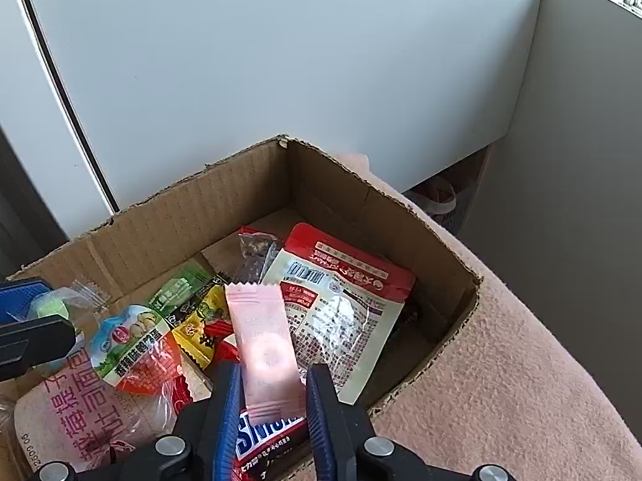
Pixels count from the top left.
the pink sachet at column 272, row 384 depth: 124 millimetres
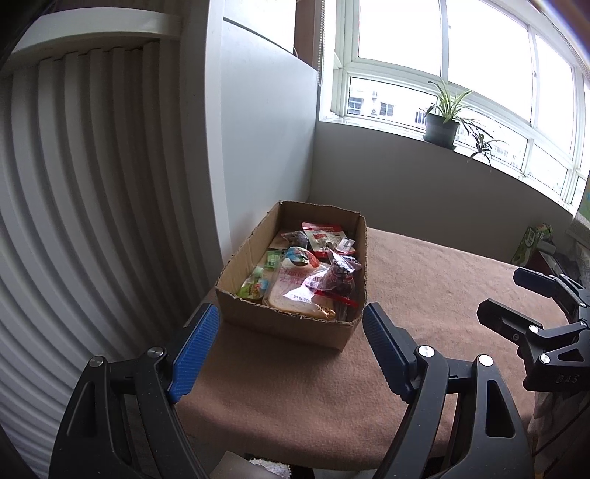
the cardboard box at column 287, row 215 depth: 453 millimetres
